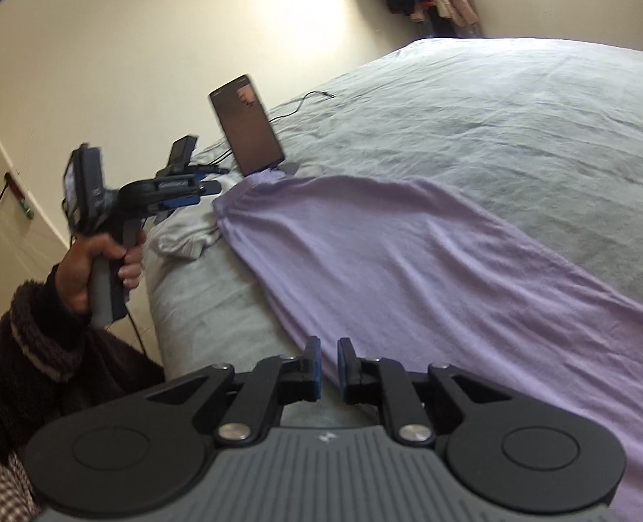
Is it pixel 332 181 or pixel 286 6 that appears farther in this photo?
pixel 286 6

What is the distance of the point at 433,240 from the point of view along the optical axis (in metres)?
0.23

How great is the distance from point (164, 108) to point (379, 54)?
5.379ft

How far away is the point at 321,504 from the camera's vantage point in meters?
0.04

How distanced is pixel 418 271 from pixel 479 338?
2.79 inches

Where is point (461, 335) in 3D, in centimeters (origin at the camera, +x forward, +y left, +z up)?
(16.1, -8.1, -4.2)

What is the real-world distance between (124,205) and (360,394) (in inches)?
11.10

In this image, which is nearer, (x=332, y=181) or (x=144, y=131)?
(x=332, y=181)

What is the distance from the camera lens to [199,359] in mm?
239

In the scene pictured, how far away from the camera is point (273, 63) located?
1625mm

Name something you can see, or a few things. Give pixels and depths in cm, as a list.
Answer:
- lilac garment [385, 263]: 23.2 cm
- grey-sheeted bed [488, 97]: 42.9 cm
- crumpled white garment [185, 242]: 40.0 cm
- phone [248, 122]: 43.7 cm

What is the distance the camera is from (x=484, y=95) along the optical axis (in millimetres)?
446

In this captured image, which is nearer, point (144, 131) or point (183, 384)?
point (183, 384)

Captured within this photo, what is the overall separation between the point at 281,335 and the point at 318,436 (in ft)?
0.57

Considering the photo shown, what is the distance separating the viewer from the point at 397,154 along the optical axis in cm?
37.7

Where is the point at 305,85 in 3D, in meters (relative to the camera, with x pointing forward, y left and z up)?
(1.790, 0.107, 1.157)

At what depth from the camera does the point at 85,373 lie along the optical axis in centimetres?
26.6

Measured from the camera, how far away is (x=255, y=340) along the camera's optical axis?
0.23 m
